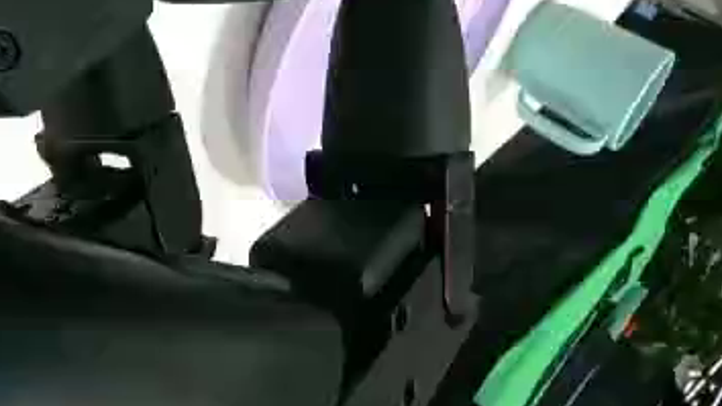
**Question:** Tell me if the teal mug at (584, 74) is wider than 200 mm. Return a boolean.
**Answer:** False

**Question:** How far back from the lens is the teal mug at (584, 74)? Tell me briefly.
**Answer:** Estimated at 540 mm.

